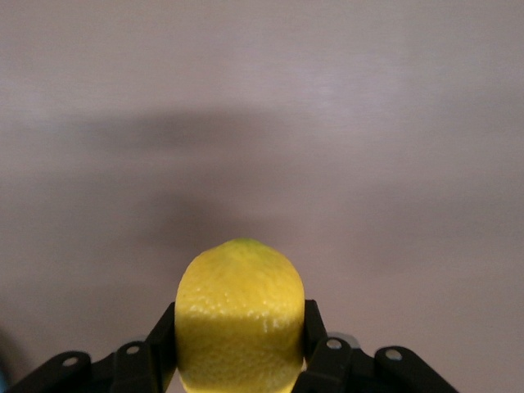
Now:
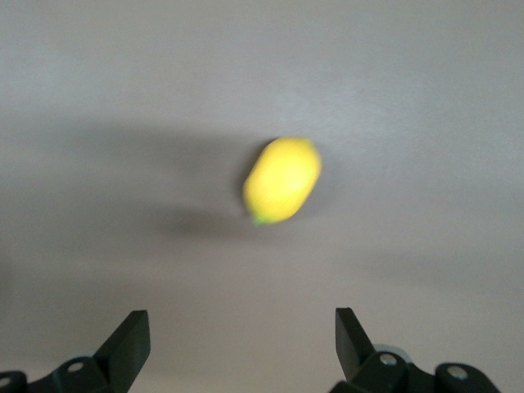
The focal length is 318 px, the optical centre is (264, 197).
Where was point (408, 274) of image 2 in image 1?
[494, 287]
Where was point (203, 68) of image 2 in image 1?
[207, 100]
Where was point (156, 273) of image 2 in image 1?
hidden
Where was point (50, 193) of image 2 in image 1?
[70, 274]
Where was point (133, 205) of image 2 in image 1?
[161, 269]
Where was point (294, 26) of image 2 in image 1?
[308, 24]
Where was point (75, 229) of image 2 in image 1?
[106, 306]
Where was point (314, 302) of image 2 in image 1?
[386, 335]
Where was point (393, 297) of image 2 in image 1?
[478, 315]
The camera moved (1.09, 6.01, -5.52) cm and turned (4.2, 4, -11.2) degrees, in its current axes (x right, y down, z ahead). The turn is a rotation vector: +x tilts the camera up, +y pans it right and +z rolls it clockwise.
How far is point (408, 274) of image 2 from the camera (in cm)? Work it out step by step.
Same point in image 1: (494, 287)
Lens distortion: small
Without the rotation = (494, 287) rotated by (-4.2, -4, 11.2) degrees = (444, 349)
Shift in y = 349 - 274 = 75 px
Pixels from centre = 349 - 197 = 152 px
Depth = (focal length * move down - pixels from centre * move ahead) / shift = (318 * 6.01 - 152 * (-5.52)) / 75 = (1911.18 - (-839.04)) / 75 = 2750.22 / 75 = 36.7 cm
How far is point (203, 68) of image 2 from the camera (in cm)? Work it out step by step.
Same point in image 1: (207, 100)
Lens distortion: small
Without the rotation = (207, 100) rotated by (-4.2, -4, 11.2) degrees = (203, 113)
Shift in y = 113 - 68 = 45 px
Pixels from centre = 113 - 197 = -84 px
Depth = (focal length * move down - pixels from centre * move ahead) / shift = (318 * 6.01 - (-84) * (-5.52)) / 45 = (1911.18 - 463.68) / 45 = 1447.5 / 45 = 32.2 cm
